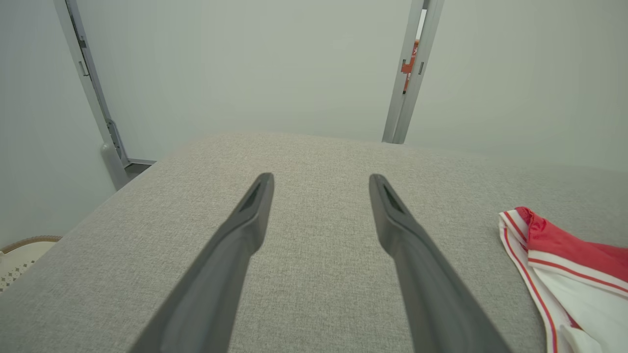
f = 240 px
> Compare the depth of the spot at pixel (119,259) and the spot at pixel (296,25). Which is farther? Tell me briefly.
The spot at pixel (296,25) is the more distant one.
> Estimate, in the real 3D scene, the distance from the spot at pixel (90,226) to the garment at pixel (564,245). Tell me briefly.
They're about 20.0 inches apart.
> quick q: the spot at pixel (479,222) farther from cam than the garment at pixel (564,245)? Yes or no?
yes
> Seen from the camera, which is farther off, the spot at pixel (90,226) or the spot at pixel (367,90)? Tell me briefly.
It would be the spot at pixel (367,90).
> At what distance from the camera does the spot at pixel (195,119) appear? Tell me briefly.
I'd say 33.3 inches.
